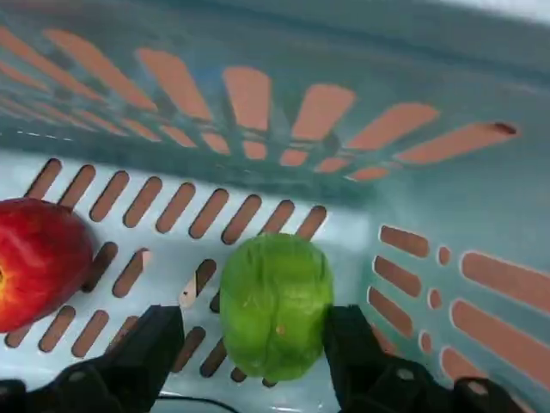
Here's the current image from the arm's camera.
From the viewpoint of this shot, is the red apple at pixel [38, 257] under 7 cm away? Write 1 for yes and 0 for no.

0

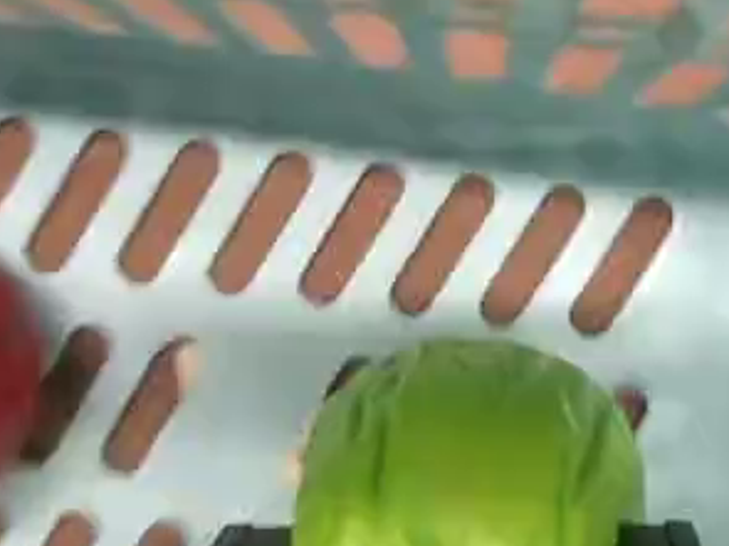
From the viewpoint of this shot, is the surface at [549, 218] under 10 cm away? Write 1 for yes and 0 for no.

0

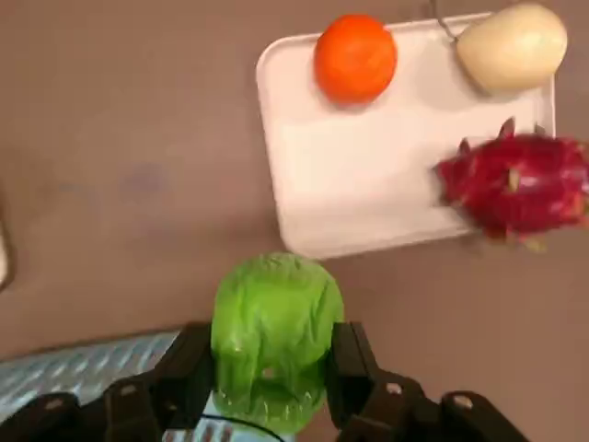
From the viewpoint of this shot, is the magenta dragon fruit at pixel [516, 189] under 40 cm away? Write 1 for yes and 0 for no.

1

